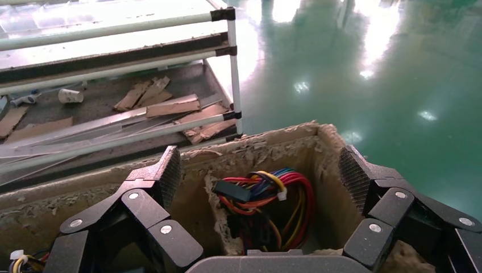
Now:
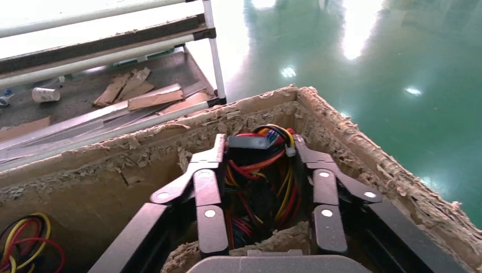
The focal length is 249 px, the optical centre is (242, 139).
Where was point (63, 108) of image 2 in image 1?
[85, 110]
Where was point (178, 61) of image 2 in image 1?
[196, 72]
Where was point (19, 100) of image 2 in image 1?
[45, 100]
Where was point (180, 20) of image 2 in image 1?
[205, 37]
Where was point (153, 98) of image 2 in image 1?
[171, 107]
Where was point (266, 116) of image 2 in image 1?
[289, 148]
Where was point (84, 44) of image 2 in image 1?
[115, 55]
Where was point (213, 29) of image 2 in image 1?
[235, 47]
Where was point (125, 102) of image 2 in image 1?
[144, 109]
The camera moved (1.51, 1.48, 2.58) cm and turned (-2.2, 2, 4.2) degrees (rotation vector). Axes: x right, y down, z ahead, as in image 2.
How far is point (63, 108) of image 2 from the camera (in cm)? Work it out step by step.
Same point in image 1: (85, 110)
Lens distortion: small
Without the rotation = (85, 110) rotated by (2.2, -2, -4.2) degrees = (70, 112)
Disparity in x = 70 - 63 = 7 px, too small to triangulate
Estimated depth ≈ 113.5 cm
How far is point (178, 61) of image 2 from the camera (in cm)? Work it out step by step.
Same point in image 1: (196, 72)
Lens distortion: small
Without the rotation = (196, 72) rotated by (2.2, -2, -4.2) degrees = (181, 65)
Disparity in y = 65 - 61 = 4 px, too small to triangulate
Estimated depth ≈ 139.4 cm
